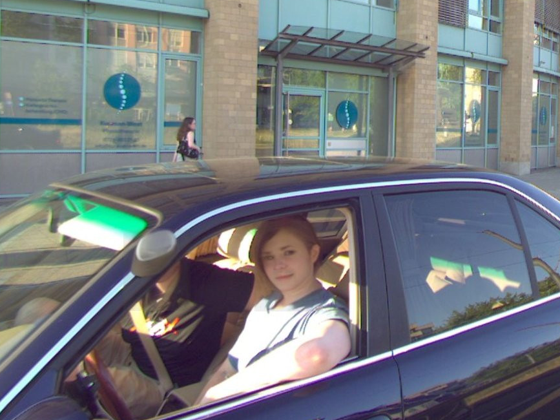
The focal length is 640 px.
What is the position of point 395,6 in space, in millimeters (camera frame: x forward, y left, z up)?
(16252, -3014, 5122)

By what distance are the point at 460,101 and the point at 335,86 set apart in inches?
200

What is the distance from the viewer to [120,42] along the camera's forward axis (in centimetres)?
1573

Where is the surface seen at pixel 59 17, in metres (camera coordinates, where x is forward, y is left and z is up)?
(13.07, 4.20, 3.62)

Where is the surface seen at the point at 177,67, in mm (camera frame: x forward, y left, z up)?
(13463, 2052, 2811)

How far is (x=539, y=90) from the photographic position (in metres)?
22.0

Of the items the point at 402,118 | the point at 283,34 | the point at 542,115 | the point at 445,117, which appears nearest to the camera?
the point at 283,34

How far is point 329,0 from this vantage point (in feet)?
49.2

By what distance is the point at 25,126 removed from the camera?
40.7 feet

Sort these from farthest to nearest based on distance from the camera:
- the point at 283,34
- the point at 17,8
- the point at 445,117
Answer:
the point at 445,117 > the point at 283,34 > the point at 17,8

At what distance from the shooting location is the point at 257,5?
13766mm

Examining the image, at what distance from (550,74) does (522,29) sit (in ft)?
14.8

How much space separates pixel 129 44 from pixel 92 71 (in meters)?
3.36

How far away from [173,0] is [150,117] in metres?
2.31

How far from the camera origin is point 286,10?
1447cm

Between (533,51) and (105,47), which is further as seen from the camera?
(533,51)

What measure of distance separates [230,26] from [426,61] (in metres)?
5.70

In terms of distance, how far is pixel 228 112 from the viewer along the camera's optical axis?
13227 mm

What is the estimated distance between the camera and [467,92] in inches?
734

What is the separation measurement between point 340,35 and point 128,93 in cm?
526

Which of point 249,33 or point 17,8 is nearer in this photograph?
point 17,8

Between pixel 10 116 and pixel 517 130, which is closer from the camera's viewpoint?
pixel 10 116

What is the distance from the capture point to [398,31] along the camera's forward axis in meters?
16.3
